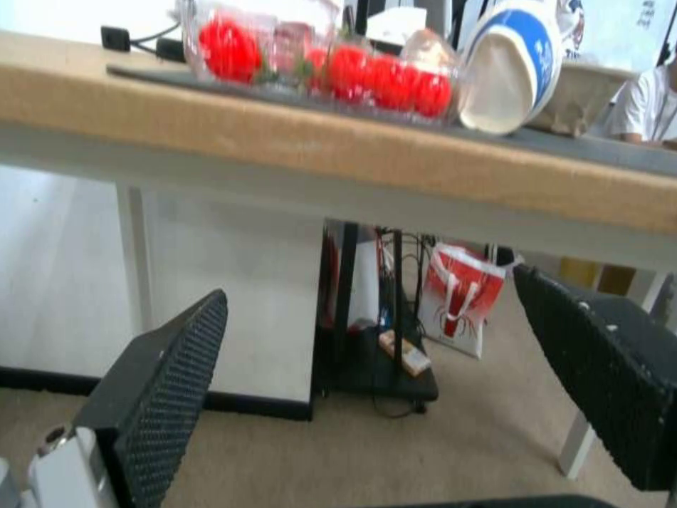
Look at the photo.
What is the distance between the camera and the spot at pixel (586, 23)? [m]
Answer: Roughly 2.435 meters from the viewpoint.
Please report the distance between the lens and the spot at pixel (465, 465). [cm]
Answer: Estimated at 100.2 centimeters.
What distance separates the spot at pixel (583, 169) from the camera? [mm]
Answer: Looks like 189 millimeters.
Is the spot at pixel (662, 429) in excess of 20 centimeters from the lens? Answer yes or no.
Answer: No.
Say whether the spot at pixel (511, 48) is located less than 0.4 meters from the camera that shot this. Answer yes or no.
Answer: Yes.
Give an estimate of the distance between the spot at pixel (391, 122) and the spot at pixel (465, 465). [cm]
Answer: I get 99.9 centimeters.
